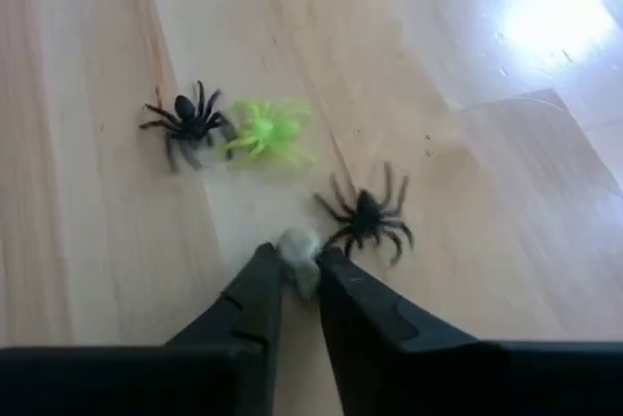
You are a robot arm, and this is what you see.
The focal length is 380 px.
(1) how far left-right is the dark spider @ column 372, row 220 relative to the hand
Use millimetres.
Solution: 19 millimetres to the right, roughly.
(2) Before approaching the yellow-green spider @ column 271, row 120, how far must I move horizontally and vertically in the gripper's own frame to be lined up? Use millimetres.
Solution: The gripper should go 11 millimetres to the left and 40 millimetres up.
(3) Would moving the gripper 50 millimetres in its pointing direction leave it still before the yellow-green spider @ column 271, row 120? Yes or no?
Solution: no
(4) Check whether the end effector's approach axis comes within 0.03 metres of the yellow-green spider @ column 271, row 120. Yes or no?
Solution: no
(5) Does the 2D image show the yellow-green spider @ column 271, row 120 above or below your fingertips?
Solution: In the 2D image, the yellow-green spider @ column 271, row 120 is above the fingertips.
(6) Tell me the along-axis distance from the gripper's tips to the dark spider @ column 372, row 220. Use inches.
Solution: About 0.3 inches along the axis.
